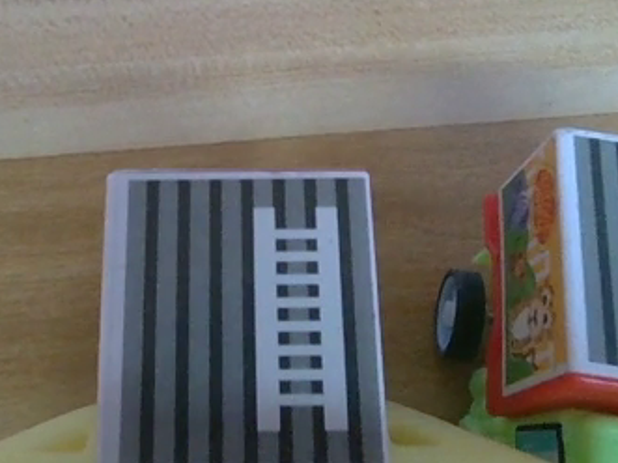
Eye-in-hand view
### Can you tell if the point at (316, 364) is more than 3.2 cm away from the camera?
yes

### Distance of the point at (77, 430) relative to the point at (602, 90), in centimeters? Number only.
10.9

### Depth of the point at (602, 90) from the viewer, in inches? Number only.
5.4

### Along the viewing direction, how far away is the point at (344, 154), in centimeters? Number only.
12.5

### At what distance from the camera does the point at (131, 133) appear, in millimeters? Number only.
121

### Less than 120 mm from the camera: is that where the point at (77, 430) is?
yes

